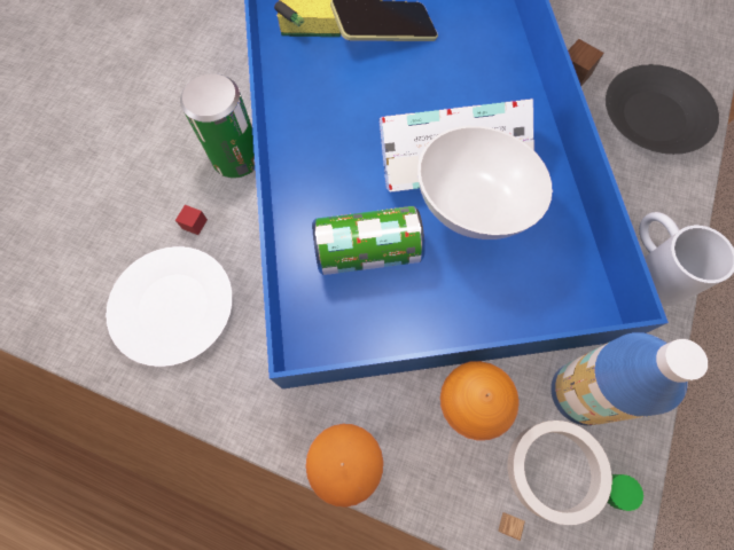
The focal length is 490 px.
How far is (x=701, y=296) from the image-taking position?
3.275 feet

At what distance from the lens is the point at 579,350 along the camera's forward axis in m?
0.555

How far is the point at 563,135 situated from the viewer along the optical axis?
64.5 centimetres

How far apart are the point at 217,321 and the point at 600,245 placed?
462 millimetres

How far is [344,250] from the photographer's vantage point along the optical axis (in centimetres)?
53.4

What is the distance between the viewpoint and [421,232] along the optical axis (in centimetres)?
53.7

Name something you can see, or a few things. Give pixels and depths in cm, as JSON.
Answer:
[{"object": "mug", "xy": [692, 253], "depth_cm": 56.2}, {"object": "bowl", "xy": [483, 182], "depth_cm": 59.0}, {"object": "plate", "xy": [662, 109], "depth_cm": 66.8}, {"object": "cap", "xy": [625, 493], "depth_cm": 48.5}]

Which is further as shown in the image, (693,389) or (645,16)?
(693,389)

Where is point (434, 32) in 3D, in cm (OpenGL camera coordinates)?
(9.8, 35.3, -71.1)

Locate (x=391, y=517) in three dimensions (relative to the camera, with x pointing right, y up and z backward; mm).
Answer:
(25, -246, -496)

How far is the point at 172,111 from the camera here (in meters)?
0.680

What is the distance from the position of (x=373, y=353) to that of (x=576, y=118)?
38.3 cm

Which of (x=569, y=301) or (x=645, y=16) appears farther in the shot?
(x=645, y=16)

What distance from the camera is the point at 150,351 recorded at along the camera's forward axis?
21.58 inches

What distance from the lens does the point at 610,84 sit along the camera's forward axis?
664mm

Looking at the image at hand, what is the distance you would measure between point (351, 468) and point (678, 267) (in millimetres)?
389

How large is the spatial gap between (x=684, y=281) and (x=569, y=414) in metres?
0.184

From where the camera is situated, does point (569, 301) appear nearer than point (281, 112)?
Yes
